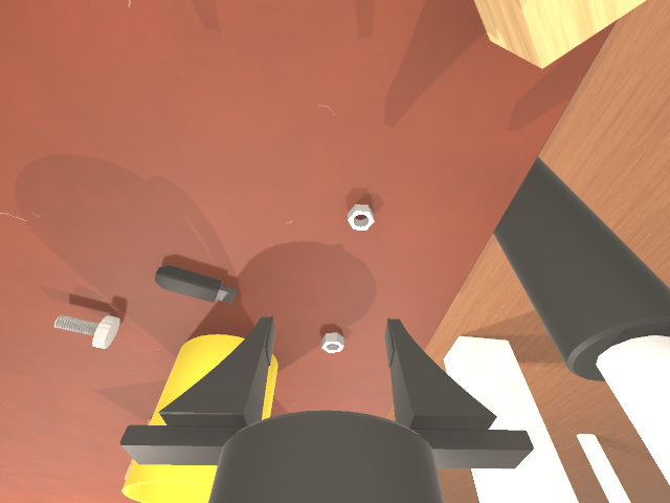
What is the distance between the camera and the nut at 363,222? Answer: about 18.6 cm
What is the distance between the camera and the bolt at 99,330? Answer: about 23.8 cm
What is the distance between the camera and the USB stick at 194,284? Answer: about 21.3 cm
What is the distance between the camera and the surface at 18,500? Answer: about 71.9 cm
